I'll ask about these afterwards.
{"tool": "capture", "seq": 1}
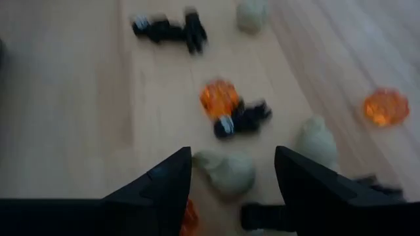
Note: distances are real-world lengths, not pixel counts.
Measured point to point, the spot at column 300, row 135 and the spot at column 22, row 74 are 18 cm apart.
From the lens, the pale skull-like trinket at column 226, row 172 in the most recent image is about 10 cm away.
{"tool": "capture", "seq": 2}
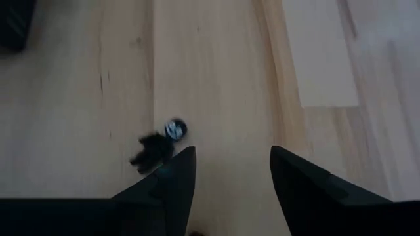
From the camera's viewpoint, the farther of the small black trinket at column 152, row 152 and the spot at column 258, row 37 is the spot at column 258, row 37.
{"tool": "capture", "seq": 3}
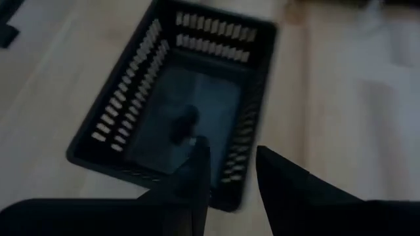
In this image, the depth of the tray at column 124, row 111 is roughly 17 cm.
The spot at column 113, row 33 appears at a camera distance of 23 cm.
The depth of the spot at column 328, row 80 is 23 cm.
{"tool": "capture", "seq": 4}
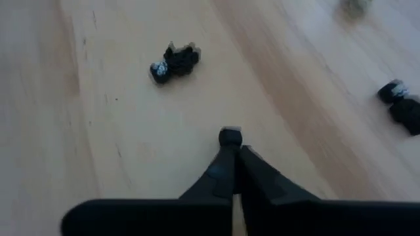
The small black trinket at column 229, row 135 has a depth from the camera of 12 cm.
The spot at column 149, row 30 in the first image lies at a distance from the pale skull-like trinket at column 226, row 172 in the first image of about 11 cm.
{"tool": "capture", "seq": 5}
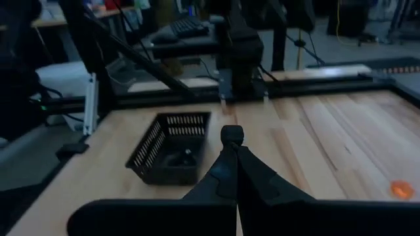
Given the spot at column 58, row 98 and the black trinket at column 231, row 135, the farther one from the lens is the spot at column 58, row 98.
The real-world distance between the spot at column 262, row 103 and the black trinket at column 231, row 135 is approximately 44 cm.
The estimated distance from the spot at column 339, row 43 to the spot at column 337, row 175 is 417 cm.
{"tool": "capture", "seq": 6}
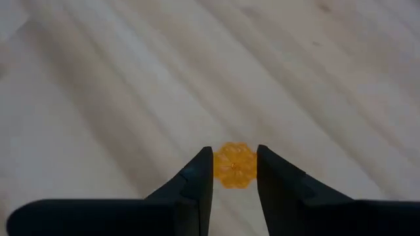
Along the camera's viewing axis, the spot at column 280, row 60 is 17 cm out.
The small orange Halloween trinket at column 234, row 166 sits 10 cm from the camera.
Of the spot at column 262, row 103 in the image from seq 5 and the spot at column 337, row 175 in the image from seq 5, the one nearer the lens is the spot at column 337, row 175 in the image from seq 5.
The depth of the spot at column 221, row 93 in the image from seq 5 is 55 cm.
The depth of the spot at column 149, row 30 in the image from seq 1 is 15 cm.
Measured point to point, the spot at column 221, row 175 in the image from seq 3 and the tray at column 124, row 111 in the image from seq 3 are 9 cm apart.
